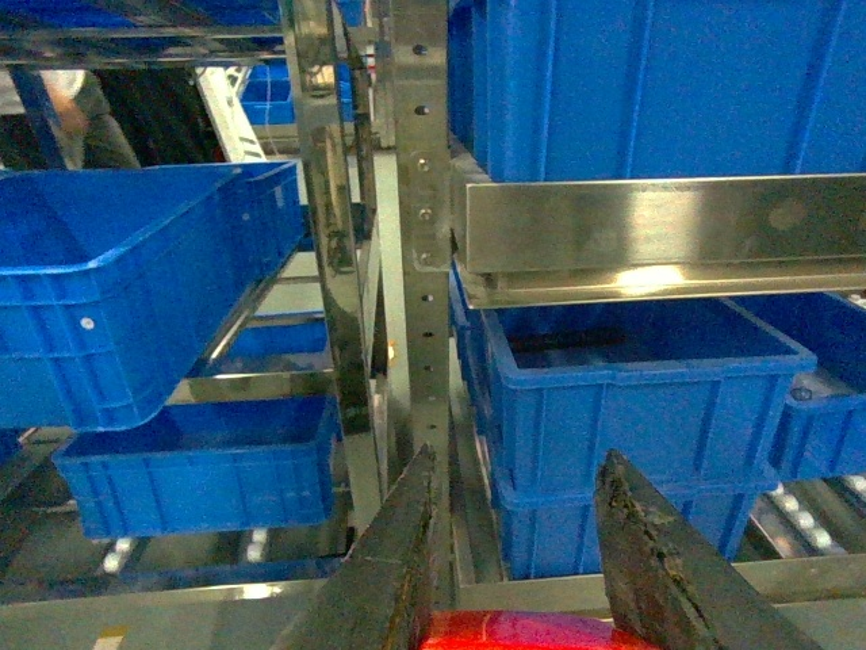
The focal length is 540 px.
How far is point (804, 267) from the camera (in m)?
0.451
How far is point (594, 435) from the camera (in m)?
0.623
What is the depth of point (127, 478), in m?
0.861
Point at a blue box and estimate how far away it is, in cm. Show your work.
Location: (209, 467)
Opposite edges: (65, 477), (328, 459)
Size in the image = sqrt((328 - 65)**2 + (477 - 459)**2) = 264 px
Actual size ~ 40.2 cm
Depth = focal length * actual size / size in the image = 540 * 40.2 / 264 = 82.2 cm
